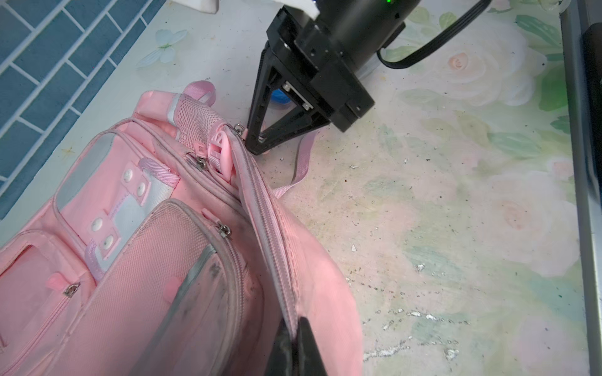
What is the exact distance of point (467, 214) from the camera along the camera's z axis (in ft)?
0.695

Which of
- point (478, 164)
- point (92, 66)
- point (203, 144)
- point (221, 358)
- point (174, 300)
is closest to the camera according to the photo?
point (221, 358)

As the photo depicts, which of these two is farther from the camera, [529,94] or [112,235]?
[529,94]

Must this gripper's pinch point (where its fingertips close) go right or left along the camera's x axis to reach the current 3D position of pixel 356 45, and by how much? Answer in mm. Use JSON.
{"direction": "right", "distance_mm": 38}

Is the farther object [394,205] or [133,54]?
[133,54]

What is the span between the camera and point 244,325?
0.421 ft

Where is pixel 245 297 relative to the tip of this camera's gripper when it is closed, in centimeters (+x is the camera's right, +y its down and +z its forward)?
(-3.0, 0.4, 4.1)

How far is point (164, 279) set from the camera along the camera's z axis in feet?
0.511

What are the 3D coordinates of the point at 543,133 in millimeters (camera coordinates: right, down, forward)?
(268, -73, 226)

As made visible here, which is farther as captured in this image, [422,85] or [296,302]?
[422,85]

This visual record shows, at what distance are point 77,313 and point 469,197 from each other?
0.383 meters

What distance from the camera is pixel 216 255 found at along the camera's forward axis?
147 mm

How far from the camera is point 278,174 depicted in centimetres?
26.8

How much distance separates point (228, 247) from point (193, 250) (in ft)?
0.092

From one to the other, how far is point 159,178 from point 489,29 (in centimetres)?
44.5

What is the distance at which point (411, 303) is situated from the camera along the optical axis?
194mm

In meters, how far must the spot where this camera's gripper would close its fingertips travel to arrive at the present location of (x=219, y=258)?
0.073

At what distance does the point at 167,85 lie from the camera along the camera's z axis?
1.244 ft

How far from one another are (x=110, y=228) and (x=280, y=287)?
0.203 metres

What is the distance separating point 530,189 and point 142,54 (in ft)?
2.124

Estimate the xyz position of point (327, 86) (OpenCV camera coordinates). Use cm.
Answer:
(2.1, -6.6, 12.6)

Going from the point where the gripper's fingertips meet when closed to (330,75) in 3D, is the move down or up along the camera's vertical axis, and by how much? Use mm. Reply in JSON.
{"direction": "up", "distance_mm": 120}

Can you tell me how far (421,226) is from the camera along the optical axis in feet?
0.707

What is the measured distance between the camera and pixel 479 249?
19.9 cm

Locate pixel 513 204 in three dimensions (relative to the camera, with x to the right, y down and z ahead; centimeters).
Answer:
(21.7, -0.2, 20.7)

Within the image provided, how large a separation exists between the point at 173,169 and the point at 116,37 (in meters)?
0.477

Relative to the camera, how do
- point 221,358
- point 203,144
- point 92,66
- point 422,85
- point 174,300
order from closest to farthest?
point 221,358
point 174,300
point 203,144
point 422,85
point 92,66
